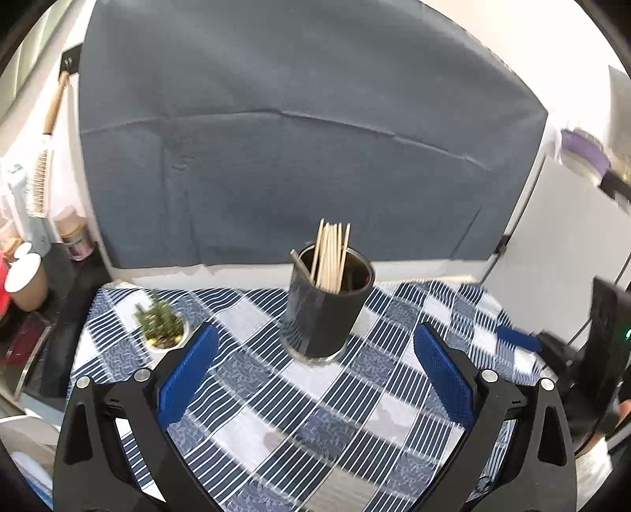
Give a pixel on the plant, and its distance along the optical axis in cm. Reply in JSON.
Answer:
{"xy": [159, 323], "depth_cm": 25.6}

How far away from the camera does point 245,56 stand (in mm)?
258

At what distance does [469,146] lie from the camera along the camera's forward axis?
44.0 centimetres

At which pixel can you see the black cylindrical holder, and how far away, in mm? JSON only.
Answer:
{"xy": [325, 311], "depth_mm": 289}

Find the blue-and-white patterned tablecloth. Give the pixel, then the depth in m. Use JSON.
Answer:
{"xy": [256, 394], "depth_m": 0.304}

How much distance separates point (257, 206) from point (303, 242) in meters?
0.129

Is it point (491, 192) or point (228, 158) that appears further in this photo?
point (491, 192)

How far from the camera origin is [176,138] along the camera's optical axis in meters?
0.311

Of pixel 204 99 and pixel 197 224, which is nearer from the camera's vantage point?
pixel 204 99

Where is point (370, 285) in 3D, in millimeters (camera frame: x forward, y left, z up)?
(293, -70, -35)

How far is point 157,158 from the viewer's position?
0.320 metres

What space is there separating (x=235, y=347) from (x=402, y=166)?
455 mm

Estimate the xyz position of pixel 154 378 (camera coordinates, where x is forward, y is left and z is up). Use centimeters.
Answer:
(6.3, 5.6, -4.3)

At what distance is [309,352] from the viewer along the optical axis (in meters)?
0.349

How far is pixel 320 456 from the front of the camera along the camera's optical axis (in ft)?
0.799

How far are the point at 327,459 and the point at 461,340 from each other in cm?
37.9

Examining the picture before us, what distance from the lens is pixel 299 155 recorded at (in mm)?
385

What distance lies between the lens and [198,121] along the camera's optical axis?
30.5cm

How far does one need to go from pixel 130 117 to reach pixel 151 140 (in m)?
0.060

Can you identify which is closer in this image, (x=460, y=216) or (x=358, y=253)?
(x=358, y=253)
